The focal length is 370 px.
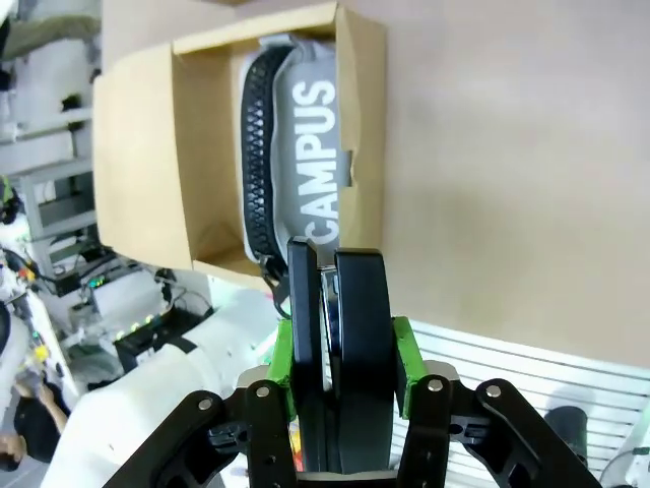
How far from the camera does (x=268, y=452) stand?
77 millimetres

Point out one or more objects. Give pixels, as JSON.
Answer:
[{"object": "stapler", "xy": [341, 336]}, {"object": "box", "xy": [138, 154]}]

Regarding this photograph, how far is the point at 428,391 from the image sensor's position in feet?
0.319

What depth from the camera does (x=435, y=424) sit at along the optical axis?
8.4cm

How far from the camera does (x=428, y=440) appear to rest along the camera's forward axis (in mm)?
79

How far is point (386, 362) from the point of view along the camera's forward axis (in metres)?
0.121

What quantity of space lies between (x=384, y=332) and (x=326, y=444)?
46mm

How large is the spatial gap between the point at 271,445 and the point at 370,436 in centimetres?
5.2

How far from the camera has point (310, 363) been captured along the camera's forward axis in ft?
0.393

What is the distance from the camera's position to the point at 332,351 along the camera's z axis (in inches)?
4.86

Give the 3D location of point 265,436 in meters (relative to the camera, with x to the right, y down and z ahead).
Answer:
(-0.016, 0.046, 0.083)

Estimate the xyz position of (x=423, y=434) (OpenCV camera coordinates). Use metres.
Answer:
(0.023, 0.045, 0.081)

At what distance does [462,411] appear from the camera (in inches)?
3.80
